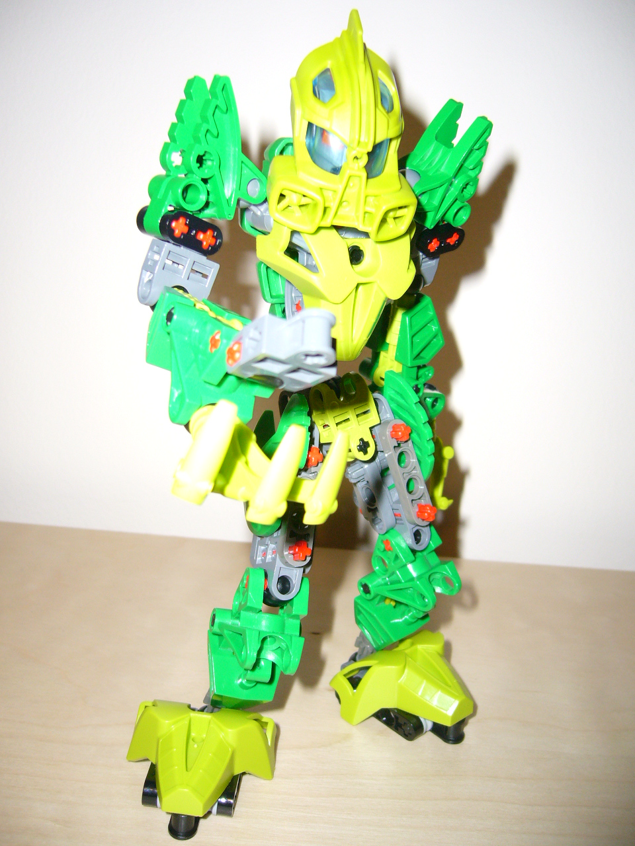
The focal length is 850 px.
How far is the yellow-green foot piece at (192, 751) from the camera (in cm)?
23.2
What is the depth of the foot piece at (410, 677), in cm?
26.8
